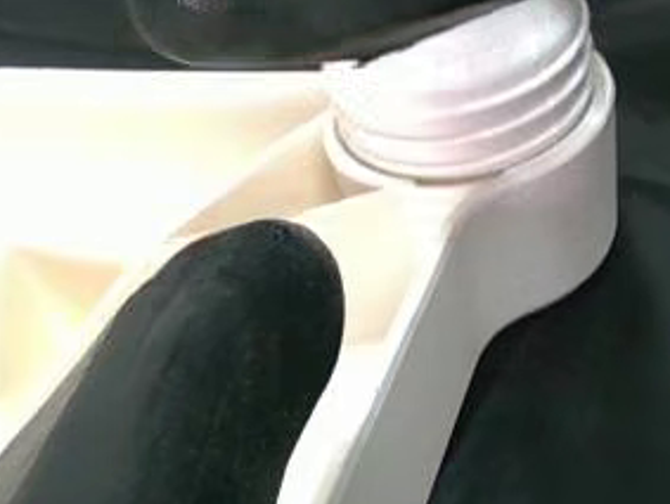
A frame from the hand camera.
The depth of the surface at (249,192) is one hundred seventy-seven millimetres.
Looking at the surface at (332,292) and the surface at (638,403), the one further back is the surface at (638,403).
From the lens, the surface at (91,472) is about sixty-four millimetres away.
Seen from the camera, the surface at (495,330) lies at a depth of one hundred eighty-seven millimetres.
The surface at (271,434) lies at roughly eighty millimetres from the camera.
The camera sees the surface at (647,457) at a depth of one hundred seventy-one millimetres.
